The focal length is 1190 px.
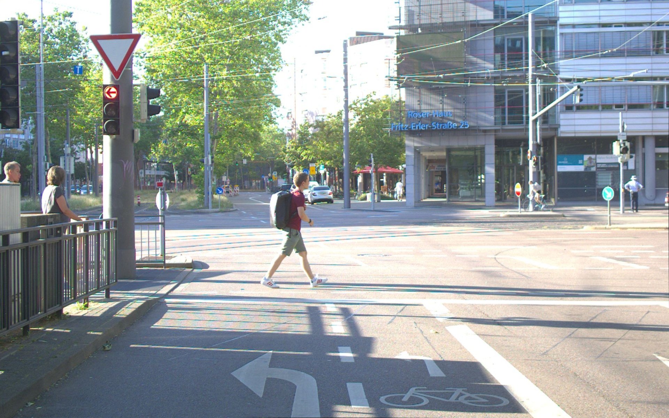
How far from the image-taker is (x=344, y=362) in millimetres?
10093

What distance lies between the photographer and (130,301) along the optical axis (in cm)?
1460

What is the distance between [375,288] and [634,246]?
13.6 meters

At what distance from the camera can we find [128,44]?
1910cm

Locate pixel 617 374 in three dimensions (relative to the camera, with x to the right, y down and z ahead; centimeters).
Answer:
(234, 139, 982)

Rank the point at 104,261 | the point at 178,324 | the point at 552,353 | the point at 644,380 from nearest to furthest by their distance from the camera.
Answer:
the point at 644,380 → the point at 552,353 → the point at 178,324 → the point at 104,261

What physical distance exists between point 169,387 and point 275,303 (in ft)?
20.8

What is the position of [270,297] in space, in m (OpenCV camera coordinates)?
(-0.83, 1.25, 16.21)

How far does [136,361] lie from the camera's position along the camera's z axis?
33.2 ft

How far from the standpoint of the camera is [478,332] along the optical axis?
1252 cm

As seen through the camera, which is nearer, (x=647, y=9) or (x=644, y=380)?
(x=644, y=380)

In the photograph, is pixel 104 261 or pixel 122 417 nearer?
pixel 122 417

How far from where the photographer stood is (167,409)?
8.09m

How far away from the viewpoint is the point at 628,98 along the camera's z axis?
7181cm

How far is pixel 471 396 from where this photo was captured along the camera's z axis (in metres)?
8.69

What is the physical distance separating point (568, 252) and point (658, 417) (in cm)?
1954

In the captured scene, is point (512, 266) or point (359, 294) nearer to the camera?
point (359, 294)

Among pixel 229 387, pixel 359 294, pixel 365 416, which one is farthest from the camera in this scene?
pixel 359 294

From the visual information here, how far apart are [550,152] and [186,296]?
216 ft

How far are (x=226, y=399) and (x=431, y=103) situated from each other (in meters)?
68.8

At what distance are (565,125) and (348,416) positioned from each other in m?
67.8

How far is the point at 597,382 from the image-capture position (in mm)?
9320

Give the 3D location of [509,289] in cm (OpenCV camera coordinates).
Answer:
(265, 126, 1784)
